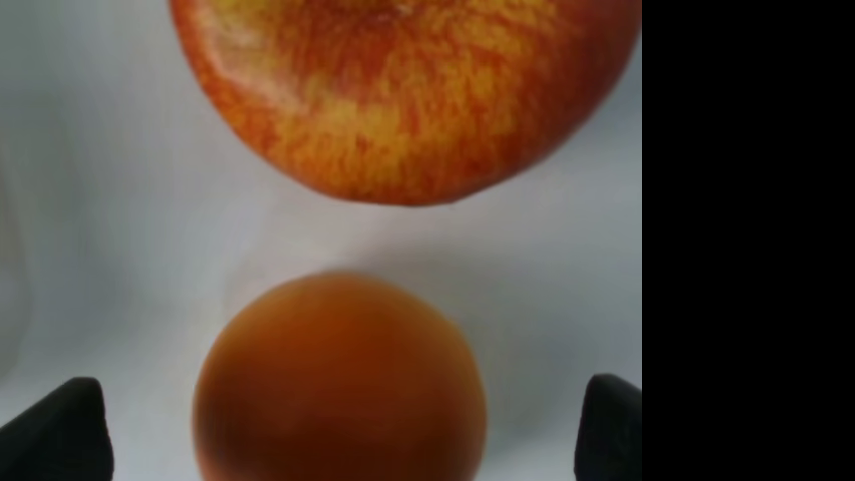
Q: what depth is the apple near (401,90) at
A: Depth: 74 mm.
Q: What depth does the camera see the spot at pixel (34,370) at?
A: 124 mm or so.
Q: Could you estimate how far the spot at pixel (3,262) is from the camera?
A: Roughly 121 mm from the viewpoint.
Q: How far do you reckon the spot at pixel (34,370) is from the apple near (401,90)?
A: roughly 111 mm
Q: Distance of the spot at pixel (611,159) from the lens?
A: It's 109 mm away.
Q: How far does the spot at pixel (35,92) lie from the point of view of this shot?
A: The depth is 116 mm.
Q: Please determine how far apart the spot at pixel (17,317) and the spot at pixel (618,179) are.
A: About 142 mm apart.
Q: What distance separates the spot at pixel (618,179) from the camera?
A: Estimated at 110 mm.
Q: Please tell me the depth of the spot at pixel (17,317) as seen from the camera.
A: I'd estimate 122 mm.
